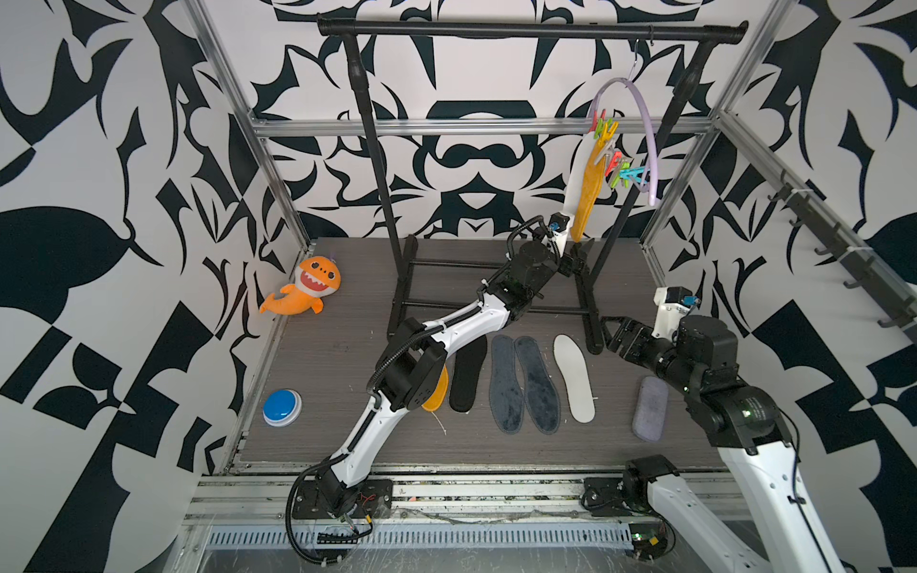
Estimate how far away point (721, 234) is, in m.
0.93
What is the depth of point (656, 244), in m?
1.26
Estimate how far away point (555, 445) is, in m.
0.83
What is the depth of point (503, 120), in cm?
93.9
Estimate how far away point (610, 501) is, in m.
0.75
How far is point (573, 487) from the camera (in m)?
0.77
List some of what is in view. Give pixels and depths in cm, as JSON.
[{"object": "orange-edged insole", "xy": [570, 357], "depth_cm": 96.0}, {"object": "orange shark plush toy", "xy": [315, 277], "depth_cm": 102.5}, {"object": "grey fabric case", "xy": [651, 412], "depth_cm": 83.7}, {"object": "blue round button", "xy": [283, 406], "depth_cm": 86.3}]
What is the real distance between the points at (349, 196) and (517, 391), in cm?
75.5
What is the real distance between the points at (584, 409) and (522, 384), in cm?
15.6
